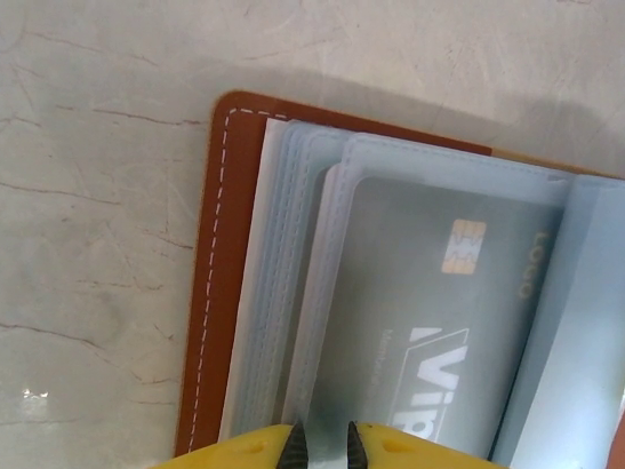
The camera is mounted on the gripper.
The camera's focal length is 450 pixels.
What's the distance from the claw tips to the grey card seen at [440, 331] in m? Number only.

0.03

